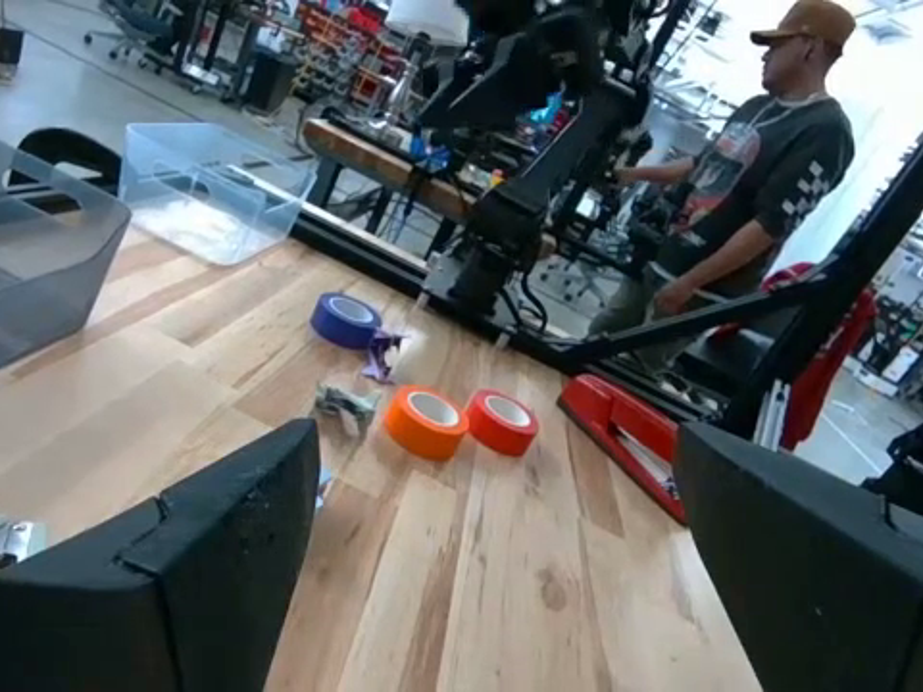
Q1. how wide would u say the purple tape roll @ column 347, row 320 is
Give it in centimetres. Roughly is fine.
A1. 6

